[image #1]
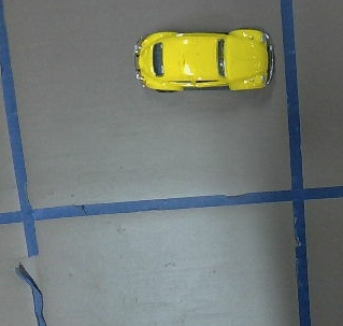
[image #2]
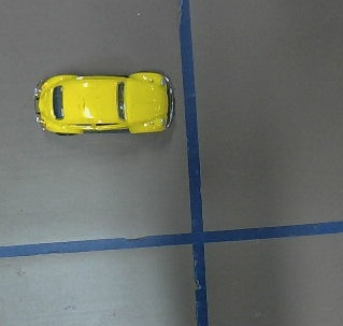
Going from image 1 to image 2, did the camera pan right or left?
right

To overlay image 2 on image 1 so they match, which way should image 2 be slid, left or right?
right

